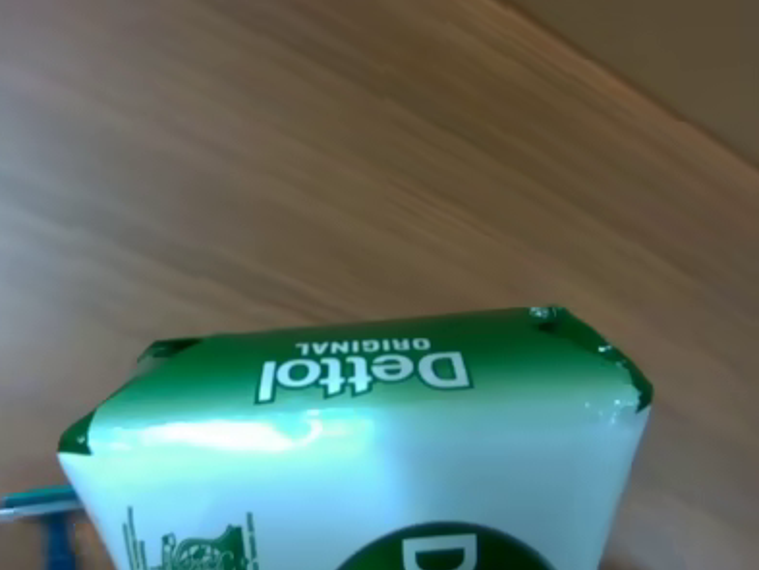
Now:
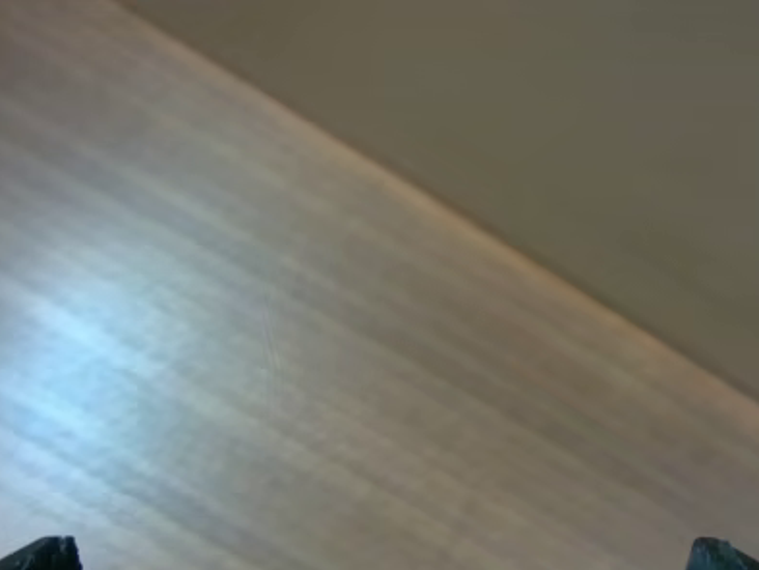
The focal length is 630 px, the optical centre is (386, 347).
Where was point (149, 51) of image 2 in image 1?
out of view
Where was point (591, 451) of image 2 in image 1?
[432, 111]
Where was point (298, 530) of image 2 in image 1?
[131, 198]
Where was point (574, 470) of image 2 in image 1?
[415, 130]
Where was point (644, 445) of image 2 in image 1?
[484, 105]
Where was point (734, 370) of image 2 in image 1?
[570, 26]
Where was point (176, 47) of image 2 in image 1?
out of view
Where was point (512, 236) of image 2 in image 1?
out of view
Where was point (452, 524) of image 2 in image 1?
[295, 185]
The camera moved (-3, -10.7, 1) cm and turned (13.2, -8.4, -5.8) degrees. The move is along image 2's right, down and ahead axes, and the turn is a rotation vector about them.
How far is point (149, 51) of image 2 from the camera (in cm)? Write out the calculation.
Same point in image 1: out of view, so can't triangulate
Depth: about 41.2 cm
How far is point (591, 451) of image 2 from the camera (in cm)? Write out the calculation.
Same point in image 1: (432, 111)
Lens distortion: small
Without the rotation = (432, 111) rotated by (-13.2, 8.4, 5.8) degrees = (537, 273)
Parallax in y = 273 - 451 = -178 px
Pixels from centre = 273 - 347 = -74 px
Depth = (focal length * move down - pixels from centre * move ahead) / parallax = (630 * (-10.7) - (-74) * 1) / (-178) = (-6741 - (-74)) / (-178) = -6667 / (-178) = 37.5 cm
